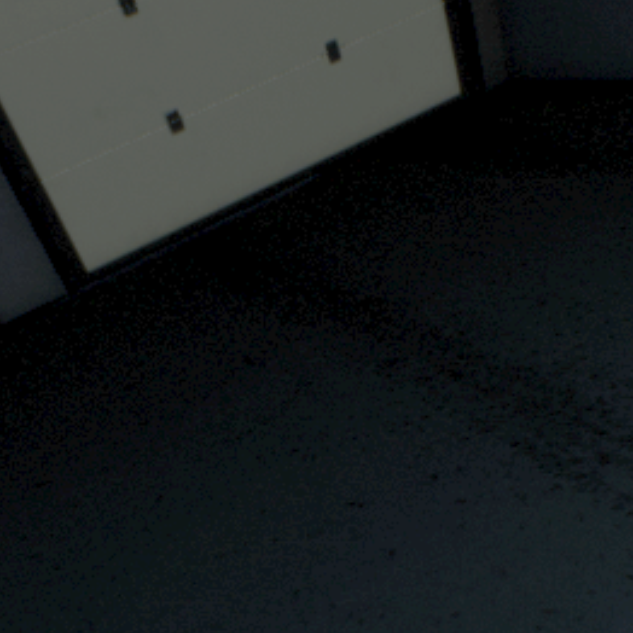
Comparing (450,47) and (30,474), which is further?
(450,47)

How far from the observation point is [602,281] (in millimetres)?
2270

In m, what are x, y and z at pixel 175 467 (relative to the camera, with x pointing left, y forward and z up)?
(0.39, 2.09, -0.43)

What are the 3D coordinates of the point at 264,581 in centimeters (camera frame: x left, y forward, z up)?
(11, 157, -57)

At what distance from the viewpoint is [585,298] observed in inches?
87.2

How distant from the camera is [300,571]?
61.7 inches

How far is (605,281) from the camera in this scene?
2266 millimetres

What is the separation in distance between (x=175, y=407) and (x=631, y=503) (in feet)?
4.68

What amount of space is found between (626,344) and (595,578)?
2.59ft

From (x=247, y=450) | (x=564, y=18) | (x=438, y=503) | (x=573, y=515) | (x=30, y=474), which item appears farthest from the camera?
(x=564, y=18)

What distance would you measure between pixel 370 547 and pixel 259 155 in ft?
9.37

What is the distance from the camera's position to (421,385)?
6.81ft

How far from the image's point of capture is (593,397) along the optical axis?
1.80 metres

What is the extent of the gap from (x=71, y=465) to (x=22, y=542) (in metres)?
0.33

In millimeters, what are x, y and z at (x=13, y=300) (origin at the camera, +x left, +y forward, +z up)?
(1442, 3727, 46)

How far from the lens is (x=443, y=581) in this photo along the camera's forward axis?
1422 millimetres

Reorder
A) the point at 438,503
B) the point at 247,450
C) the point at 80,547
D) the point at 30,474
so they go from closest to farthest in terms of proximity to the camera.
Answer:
the point at 438,503, the point at 80,547, the point at 247,450, the point at 30,474

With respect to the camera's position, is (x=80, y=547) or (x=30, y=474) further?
(x=30, y=474)

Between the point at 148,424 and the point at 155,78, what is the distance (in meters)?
2.00

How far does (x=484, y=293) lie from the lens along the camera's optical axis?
95.9 inches

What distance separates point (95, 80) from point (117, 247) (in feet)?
2.42

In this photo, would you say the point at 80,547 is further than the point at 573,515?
Yes

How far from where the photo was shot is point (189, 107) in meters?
3.88
